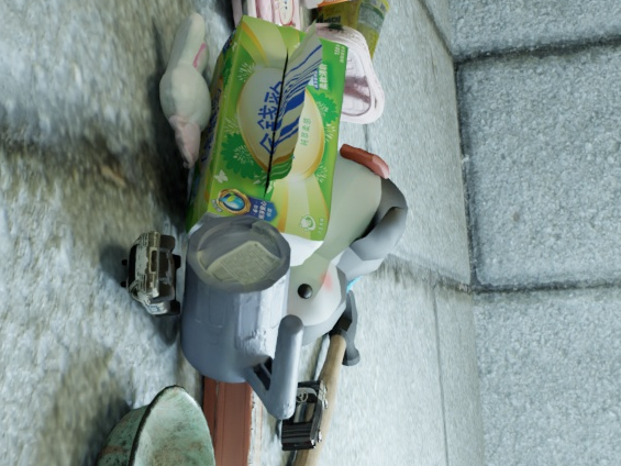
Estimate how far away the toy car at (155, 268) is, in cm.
72.5
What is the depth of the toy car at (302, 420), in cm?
103.6
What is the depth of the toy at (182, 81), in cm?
82.2
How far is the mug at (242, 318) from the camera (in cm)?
75.9
